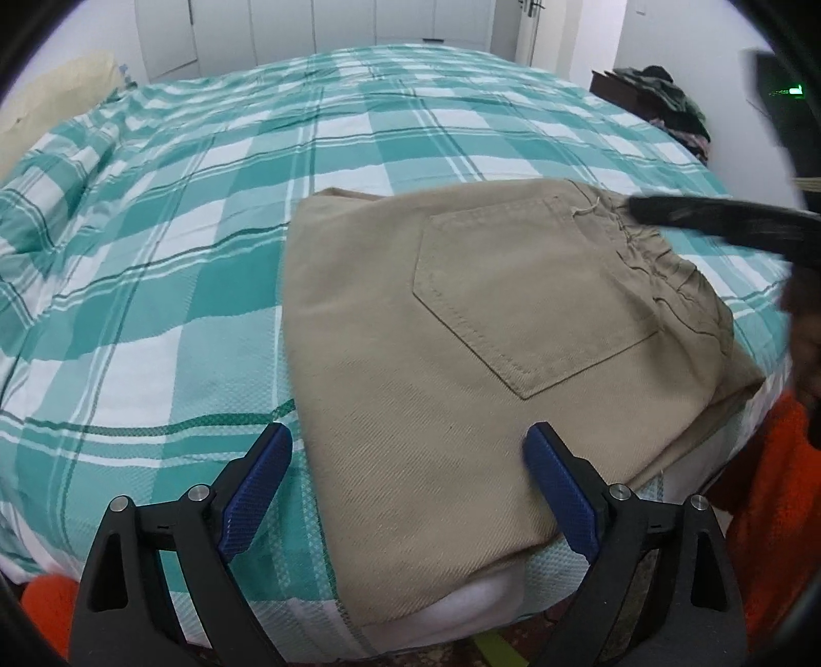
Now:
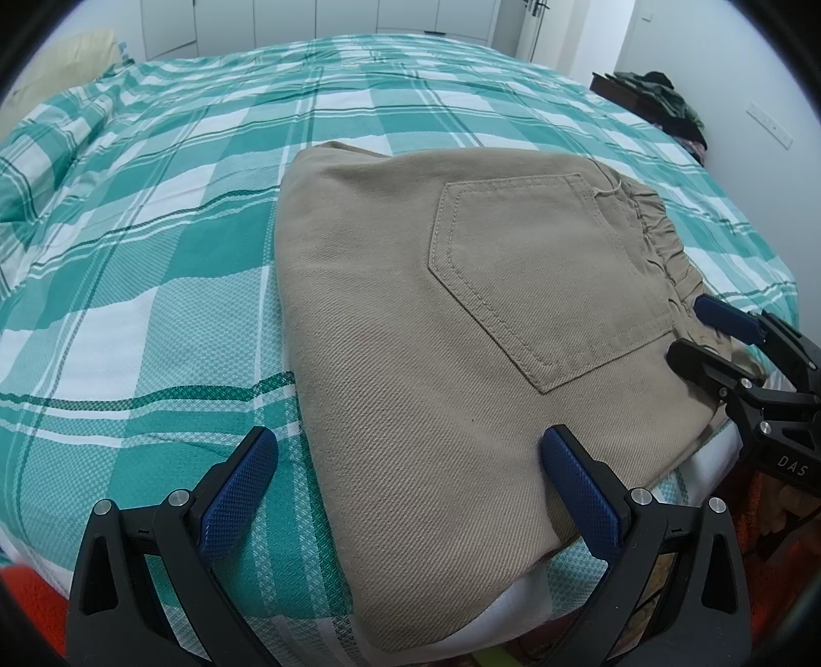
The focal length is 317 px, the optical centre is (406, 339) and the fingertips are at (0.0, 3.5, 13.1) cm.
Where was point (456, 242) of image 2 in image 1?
[438, 268]
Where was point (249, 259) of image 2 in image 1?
[263, 299]
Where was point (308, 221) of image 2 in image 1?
[308, 266]
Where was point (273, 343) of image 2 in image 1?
[286, 374]
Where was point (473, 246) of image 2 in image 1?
[453, 270]
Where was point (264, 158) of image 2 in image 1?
[270, 194]
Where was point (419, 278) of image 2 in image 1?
[405, 303]
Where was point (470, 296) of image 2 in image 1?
[451, 315]
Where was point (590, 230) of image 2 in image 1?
[568, 246]
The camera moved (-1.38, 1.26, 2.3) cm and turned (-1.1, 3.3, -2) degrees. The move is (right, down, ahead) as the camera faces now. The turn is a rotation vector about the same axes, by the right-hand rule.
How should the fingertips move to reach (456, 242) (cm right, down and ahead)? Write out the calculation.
In image 1: (438, 268)
Lens distortion: too large to triangulate
Estimated depth ≈ 13.8 cm
Right of the camera ≈ 2.3 cm
Down from the camera ≈ -4.4 cm
Offset = (right, down, depth) - fingertips = (2.3, -4.4, 13.8) - (0.0, 3.5, 13.1) = (2.3, -7.9, 0.7) cm
Between the fingers? no
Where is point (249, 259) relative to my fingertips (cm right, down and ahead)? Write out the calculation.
In image 1: (263, 299)
Lens distortion: too large to triangulate
Estimated depth ≈ 16.6 cm
Right of the camera ≈ -9.3 cm
Down from the camera ≈ -4.7 cm
Offset = (right, down, depth) - fingertips = (-9.3, -4.7, 16.6) - (0.0, 3.5, 13.1) = (-9.3, -8.2, 3.5) cm
Between the fingers? no
